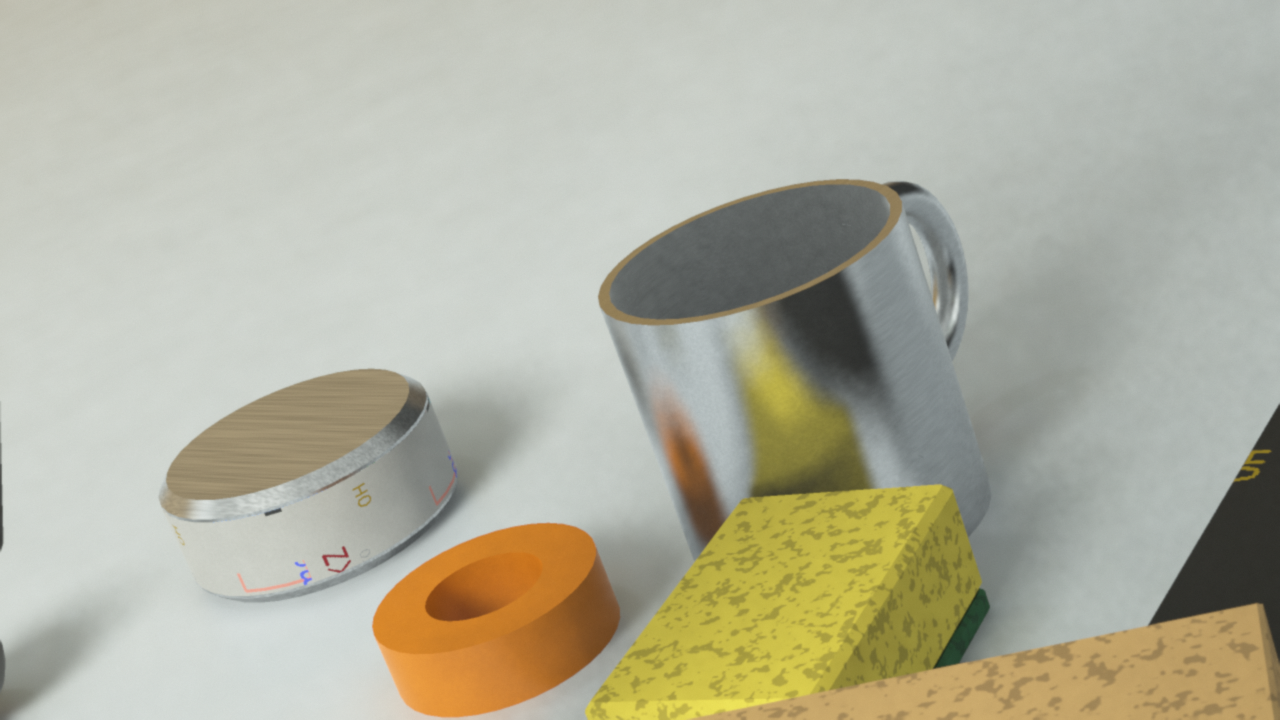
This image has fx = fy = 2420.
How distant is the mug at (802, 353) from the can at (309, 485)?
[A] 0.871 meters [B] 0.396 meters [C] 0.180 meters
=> [C]
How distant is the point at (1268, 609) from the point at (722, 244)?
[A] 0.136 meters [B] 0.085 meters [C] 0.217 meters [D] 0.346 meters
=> [C]
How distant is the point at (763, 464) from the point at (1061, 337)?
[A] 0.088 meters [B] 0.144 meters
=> [B]
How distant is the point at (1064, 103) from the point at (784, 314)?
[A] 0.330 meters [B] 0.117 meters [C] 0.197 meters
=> [A]
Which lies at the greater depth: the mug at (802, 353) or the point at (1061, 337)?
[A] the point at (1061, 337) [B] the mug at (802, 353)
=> [A]
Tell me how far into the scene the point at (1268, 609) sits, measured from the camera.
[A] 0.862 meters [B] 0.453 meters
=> [B]
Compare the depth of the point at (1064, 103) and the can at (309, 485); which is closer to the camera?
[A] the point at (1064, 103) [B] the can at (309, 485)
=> [B]
